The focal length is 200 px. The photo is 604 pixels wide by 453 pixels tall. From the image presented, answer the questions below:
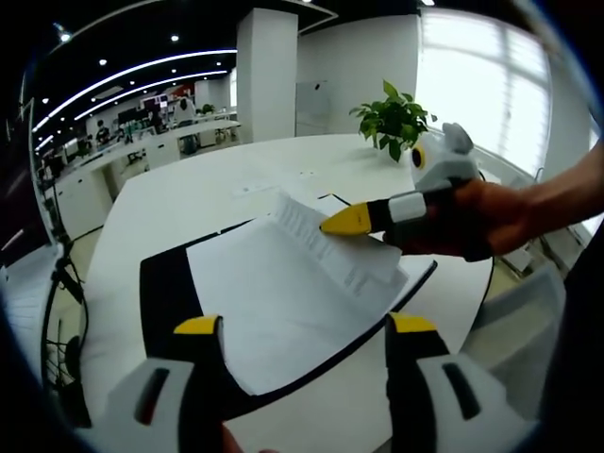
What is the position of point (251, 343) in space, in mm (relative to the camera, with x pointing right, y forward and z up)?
(-64, 204, -142)

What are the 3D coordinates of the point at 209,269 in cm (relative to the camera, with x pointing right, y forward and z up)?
(-15.7, 29.9, -7.2)

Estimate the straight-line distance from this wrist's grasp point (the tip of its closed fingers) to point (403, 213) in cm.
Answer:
11.0

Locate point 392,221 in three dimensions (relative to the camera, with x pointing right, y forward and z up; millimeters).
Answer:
(75, 158, 4)

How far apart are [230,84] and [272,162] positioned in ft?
23.290

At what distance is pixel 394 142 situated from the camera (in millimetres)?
731

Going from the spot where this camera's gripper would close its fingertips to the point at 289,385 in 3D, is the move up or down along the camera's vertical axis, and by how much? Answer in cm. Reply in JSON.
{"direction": "down", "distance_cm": 11.8}

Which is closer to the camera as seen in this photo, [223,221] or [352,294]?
[352,294]

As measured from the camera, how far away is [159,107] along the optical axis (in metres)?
3.110

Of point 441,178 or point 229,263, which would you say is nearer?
point 441,178

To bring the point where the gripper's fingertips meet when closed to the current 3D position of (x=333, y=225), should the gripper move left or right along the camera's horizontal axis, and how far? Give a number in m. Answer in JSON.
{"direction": "right", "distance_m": 0.024}

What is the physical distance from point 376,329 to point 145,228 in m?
0.533

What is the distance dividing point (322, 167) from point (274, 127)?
2455mm

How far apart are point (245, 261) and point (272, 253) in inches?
1.86

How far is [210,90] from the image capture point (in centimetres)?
534.4

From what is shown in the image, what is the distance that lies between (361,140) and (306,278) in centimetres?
124.6

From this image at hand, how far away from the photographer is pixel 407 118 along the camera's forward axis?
0.710 metres

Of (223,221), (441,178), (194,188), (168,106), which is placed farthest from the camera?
(168,106)

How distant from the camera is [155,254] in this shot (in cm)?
31.6

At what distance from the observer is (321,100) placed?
2.823 meters

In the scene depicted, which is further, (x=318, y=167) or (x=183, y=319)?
(x=318, y=167)

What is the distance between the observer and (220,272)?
0.972 feet

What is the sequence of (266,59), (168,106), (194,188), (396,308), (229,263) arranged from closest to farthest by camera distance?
(396,308) → (229,263) → (194,188) → (266,59) → (168,106)

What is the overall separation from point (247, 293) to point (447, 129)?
328 millimetres

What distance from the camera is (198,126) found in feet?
7.356

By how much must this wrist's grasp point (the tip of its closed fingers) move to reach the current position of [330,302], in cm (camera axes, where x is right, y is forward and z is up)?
(3.2, 13.9, -4.5)

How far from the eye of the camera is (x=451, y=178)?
0.152 meters
